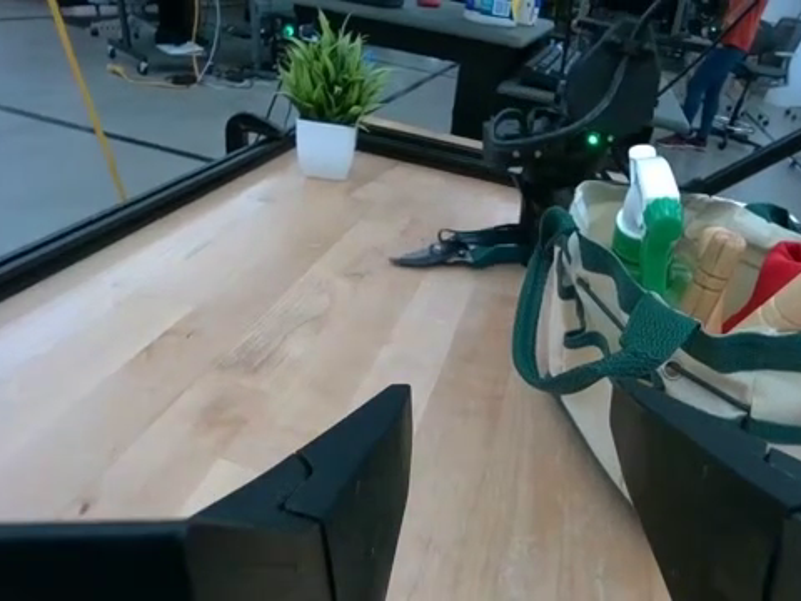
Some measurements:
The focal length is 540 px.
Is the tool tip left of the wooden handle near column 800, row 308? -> Yes.
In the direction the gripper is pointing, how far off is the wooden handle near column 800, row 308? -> 108 mm.
